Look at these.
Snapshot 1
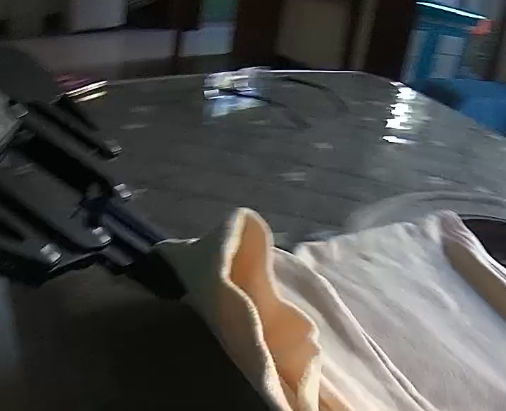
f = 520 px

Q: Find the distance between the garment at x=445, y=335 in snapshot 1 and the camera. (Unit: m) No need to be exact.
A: 0.31 metres
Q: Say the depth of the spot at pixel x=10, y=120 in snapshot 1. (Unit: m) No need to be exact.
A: 0.22 metres
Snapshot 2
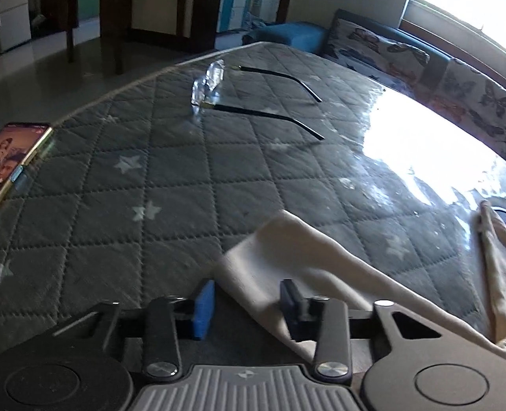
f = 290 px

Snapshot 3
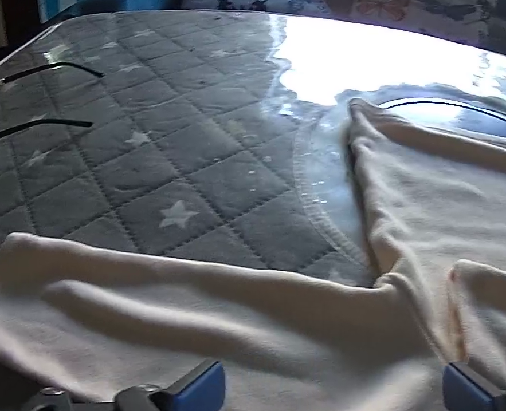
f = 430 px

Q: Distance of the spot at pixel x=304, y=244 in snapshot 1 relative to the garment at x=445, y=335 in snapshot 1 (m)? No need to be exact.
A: 0.12 metres
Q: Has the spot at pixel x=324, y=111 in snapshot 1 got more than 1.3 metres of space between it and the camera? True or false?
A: False
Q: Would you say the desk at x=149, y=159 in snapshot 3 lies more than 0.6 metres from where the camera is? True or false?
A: False
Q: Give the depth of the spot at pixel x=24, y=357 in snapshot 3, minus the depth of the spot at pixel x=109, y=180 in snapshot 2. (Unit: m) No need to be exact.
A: -0.04 metres
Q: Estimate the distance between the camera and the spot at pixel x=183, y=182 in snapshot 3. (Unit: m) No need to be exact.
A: 0.29 metres
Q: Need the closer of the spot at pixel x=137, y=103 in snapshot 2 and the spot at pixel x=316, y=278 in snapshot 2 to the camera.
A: The spot at pixel x=316, y=278 in snapshot 2
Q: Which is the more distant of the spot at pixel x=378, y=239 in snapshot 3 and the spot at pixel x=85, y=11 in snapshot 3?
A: The spot at pixel x=85, y=11 in snapshot 3
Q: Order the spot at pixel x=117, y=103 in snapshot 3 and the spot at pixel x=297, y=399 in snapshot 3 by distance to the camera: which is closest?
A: The spot at pixel x=297, y=399 in snapshot 3
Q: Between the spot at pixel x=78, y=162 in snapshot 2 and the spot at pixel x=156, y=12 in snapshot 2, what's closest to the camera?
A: The spot at pixel x=78, y=162 in snapshot 2
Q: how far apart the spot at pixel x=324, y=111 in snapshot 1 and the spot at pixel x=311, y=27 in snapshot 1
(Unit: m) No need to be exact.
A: 2.71 metres
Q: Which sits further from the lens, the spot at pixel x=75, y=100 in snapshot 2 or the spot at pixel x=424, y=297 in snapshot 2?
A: The spot at pixel x=75, y=100 in snapshot 2
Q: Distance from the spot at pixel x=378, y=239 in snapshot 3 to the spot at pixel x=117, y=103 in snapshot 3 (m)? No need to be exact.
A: 0.27 metres
